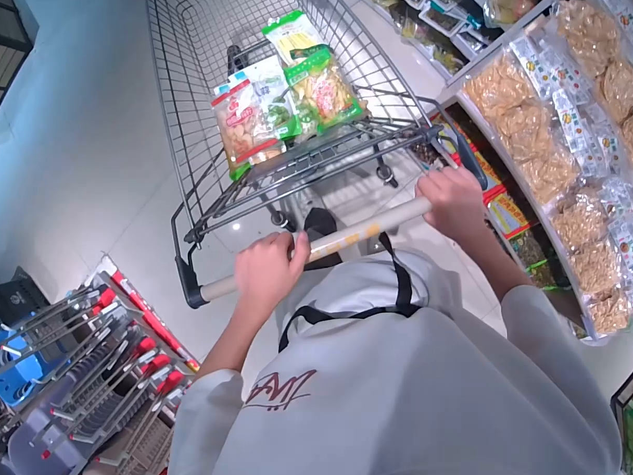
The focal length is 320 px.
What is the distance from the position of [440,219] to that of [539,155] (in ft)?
1.061

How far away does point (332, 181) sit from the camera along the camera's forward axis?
1.352 meters

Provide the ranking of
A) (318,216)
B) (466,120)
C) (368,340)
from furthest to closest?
(318,216) > (466,120) > (368,340)

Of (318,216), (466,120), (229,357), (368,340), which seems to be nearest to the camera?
(368,340)

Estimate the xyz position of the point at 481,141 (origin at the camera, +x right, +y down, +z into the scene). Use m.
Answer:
(0.481, -0.273, 0.807)

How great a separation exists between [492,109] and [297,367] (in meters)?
0.577

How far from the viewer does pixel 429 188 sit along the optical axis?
1.410ft

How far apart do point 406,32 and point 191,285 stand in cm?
133.1

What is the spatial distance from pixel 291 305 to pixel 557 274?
887mm

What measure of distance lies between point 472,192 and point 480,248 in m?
0.079

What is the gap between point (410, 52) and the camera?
124.5cm

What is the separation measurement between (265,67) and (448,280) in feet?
2.381

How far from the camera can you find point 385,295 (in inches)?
18.60

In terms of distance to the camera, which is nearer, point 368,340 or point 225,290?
point 368,340

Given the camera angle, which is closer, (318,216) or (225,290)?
(225,290)

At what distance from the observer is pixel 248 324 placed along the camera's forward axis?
429mm

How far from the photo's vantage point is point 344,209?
1.464 m

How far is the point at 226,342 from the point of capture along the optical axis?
42.8 cm

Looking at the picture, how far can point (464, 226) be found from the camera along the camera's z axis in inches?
16.09

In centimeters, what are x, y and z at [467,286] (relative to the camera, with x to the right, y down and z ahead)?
(67.9, 22.0, 130.9)

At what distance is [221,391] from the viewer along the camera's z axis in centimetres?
34.5

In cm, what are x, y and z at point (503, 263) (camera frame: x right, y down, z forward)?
(26.9, 3.8, 40.2)

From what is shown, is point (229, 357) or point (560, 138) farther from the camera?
point (560, 138)
